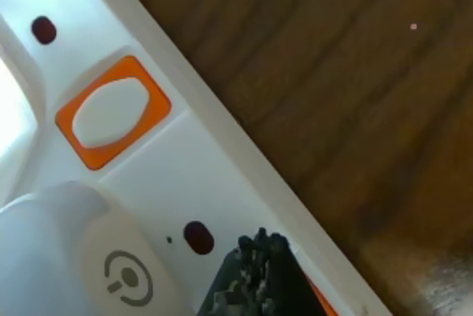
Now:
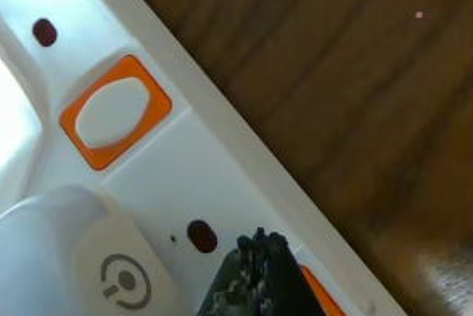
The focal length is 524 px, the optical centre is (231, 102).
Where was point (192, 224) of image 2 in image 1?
[188, 226]
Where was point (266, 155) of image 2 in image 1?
[260, 160]
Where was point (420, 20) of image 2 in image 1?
[414, 31]
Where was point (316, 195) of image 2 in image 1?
[308, 201]
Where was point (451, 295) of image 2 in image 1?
[439, 302]
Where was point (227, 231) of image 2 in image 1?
[225, 232]
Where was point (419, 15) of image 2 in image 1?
[413, 27]
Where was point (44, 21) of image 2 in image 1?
[43, 19]
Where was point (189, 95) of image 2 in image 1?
[188, 97]
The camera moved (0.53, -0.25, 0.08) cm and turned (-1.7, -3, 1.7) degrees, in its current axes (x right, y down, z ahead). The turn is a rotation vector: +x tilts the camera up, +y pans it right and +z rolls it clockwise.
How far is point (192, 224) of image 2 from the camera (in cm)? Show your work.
Same point in image 1: (188, 226)
Lens distortion: small
Corrected for the turn = (188, 226) rotated by (1.7, 3, -1.7) degrees = (219, 210)
Shift in x = 219 - 192 = 27 px
Pixels from centre = 219 - 231 = -12 px
Depth = (focal length * move right - pixels from centre * move ahead) / shift = (524 * 0.53 - (-12) * 0.08) / 27 = (277.72 - (-0.96)) / 27 = 278.68 / 27 = 10.3 cm
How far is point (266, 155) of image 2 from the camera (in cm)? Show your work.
Same point in image 1: (260, 160)
Lens distortion: small
Corrected for the turn = (260, 160) rotated by (1.7, 3, -1.7) degrees = (289, 143)
Shift in x = 289 - 266 = 23 px
Pixels from centre = 289 - 231 = 58 px
Depth = (focal length * move right - pixels from centre * move ahead) / shift = (524 * 0.53 - 58 * 0.08) / 23 = (277.72 - 4.64) / 23 = 273.08 / 23 = 11.9 cm
